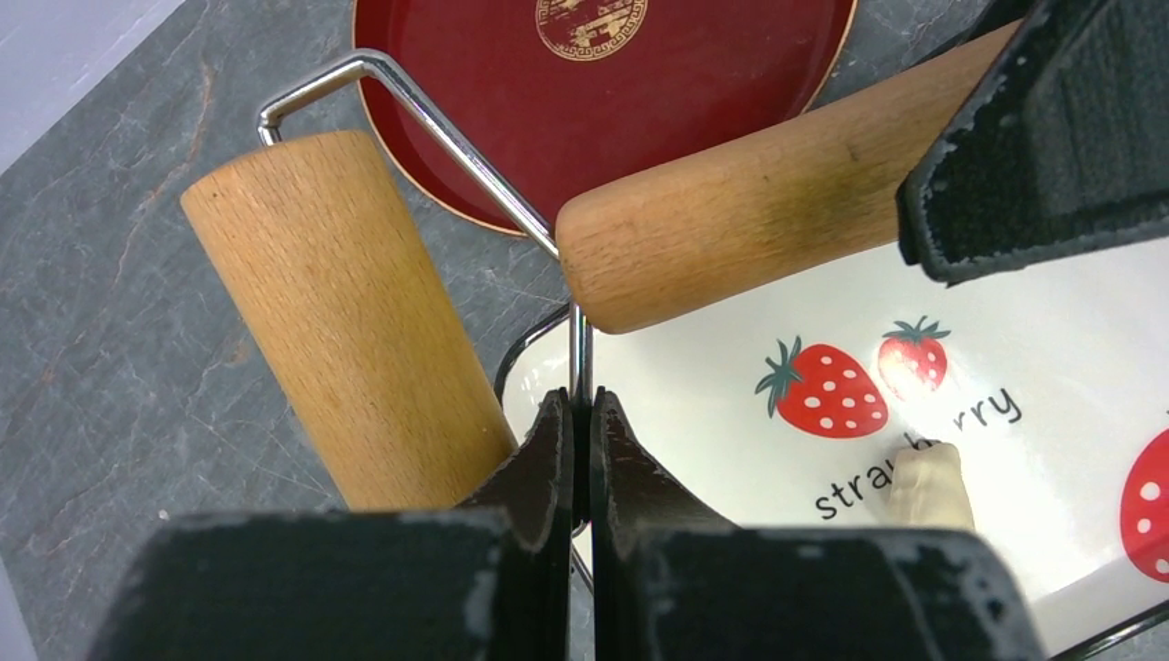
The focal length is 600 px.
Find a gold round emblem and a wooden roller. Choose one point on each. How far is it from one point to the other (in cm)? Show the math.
Gold round emblem: at (586, 28), depth: about 36.1 cm
Wooden roller: at (298, 216), depth: about 10.8 cm
Difference in the image plane: about 17.2 cm
Depth difference = 36.1 - 10.8 = 25.3 cm
Total distance = sqrt(difference in the image plane^2 + depth difference^2) = sqrt(17.2^2 + 25.3^2) = 30.6 cm
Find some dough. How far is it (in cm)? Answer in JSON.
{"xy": [927, 495], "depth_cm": 26.7}
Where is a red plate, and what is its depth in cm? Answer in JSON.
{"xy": [590, 88], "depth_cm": 35.7}
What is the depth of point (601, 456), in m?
0.103
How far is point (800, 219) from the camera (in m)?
0.101
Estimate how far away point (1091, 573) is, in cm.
27.1
